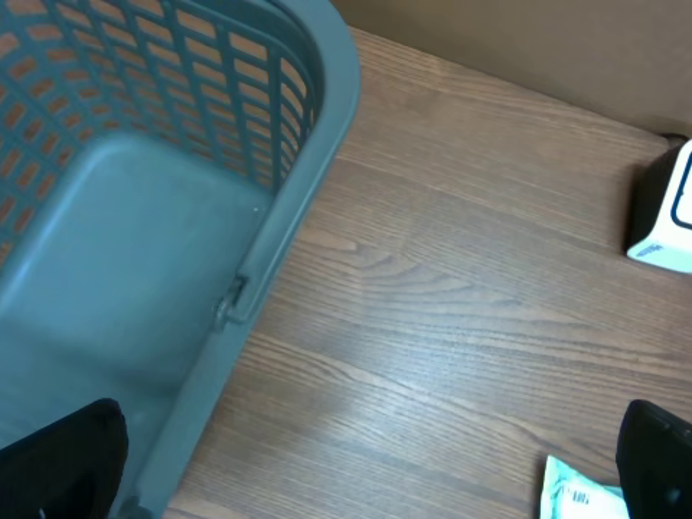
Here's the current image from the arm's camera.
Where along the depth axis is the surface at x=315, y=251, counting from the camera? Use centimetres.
The camera is 49.9 centimetres from the surface at x=315, y=251.
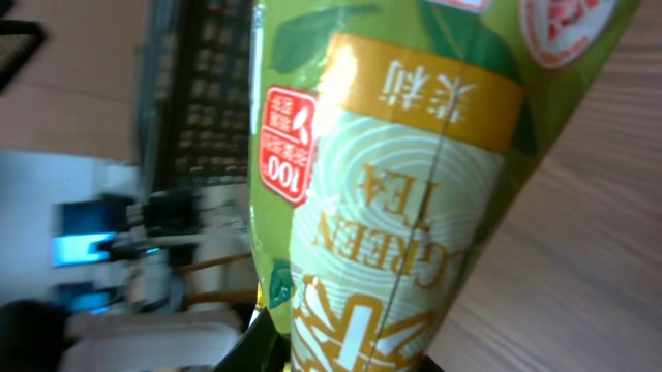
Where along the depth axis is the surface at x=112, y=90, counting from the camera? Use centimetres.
The camera is 77.2 centimetres from the surface at x=112, y=90.
